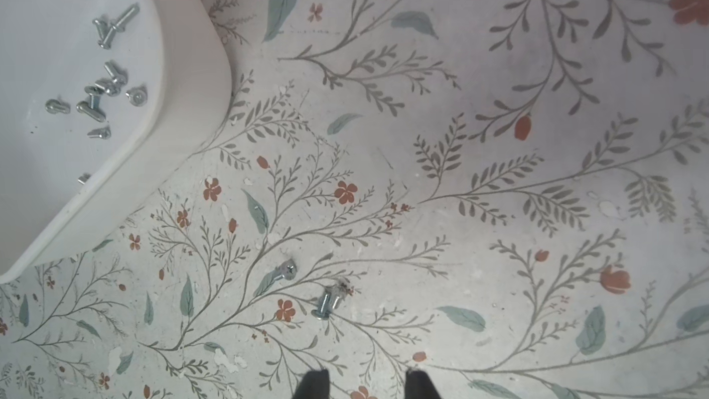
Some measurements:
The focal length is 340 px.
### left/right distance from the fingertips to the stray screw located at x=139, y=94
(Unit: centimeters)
To be in line with the stray screw located at x=139, y=94, the fingertips should slide 17.3 cm to the left.

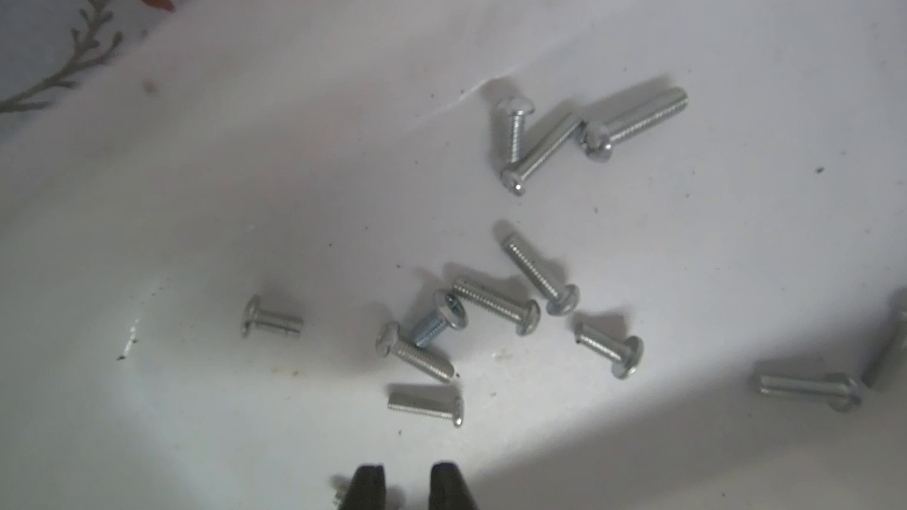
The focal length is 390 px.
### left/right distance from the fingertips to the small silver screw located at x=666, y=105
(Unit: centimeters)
To be in line with the small silver screw located at x=666, y=105, the fingertips should slide 5.7 cm to the right.

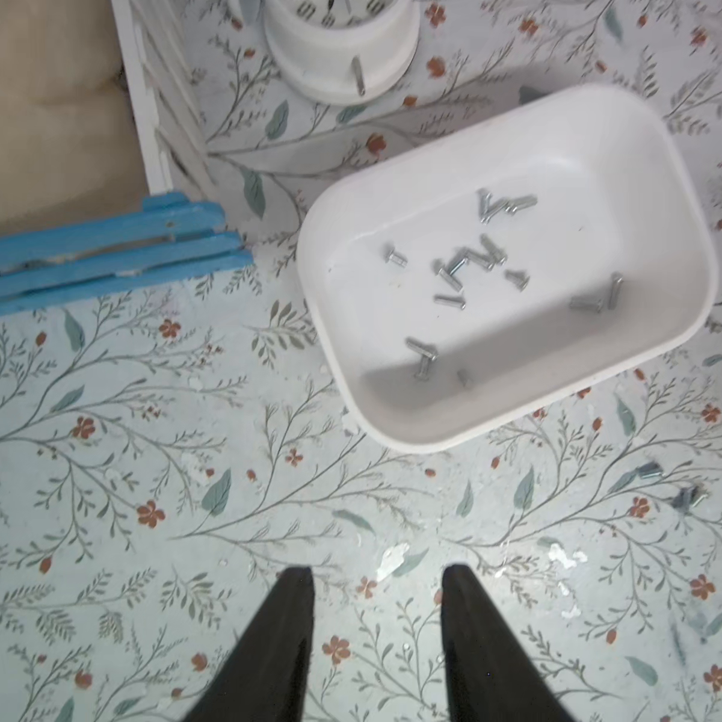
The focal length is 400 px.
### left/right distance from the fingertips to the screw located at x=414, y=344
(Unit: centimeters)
To be in line with the screw located at x=414, y=344, the fingertips should slide 2.0 cm to the right.

